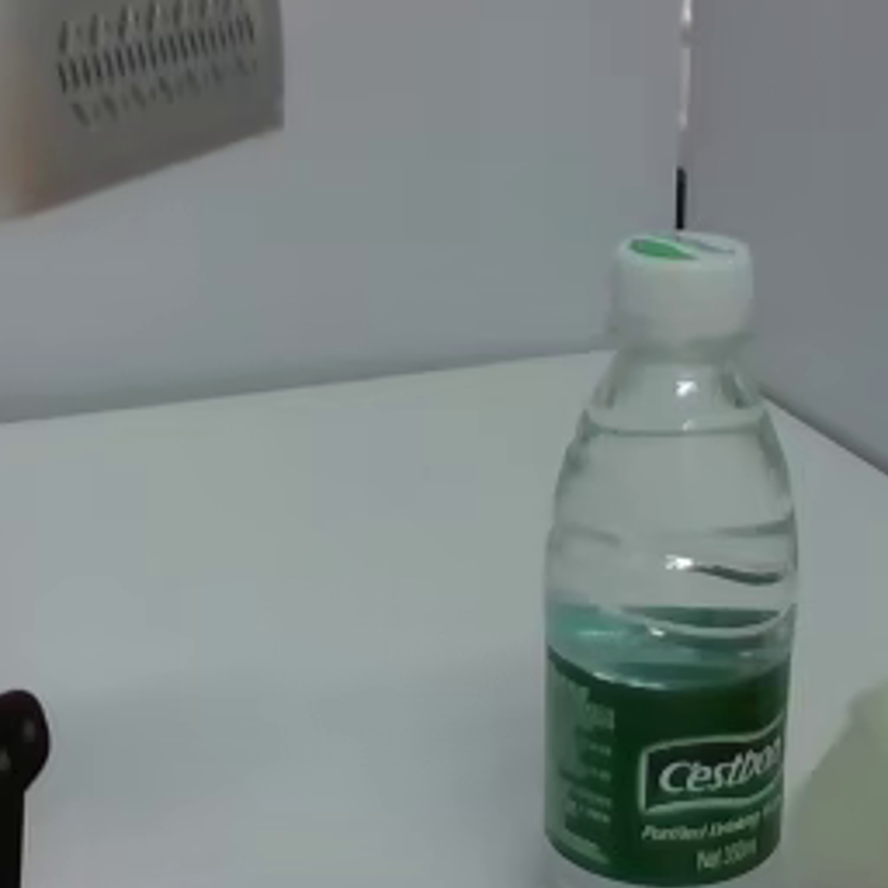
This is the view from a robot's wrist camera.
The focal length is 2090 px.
If the green label at (x=667, y=778) were pushed directly away from the centre of the photo, which way would it move in the image, right or left? Answer in JSON.
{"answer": "right"}
Is the white cap at (x=681, y=286) closer to the image's left edge than to its right edge? Answer in JSON.
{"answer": "no"}
Which would need a bigger patch of clear table to be put down, the white cap at (x=681, y=286) or the bottle at (x=674, y=504)? Answer in JSON.
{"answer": "the bottle"}
If a banner gradually covered the image from the top down, which of the white cap at (x=681, y=286) or the bottle at (x=674, y=504) would be hidden first? Answer in JSON.
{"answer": "the white cap"}
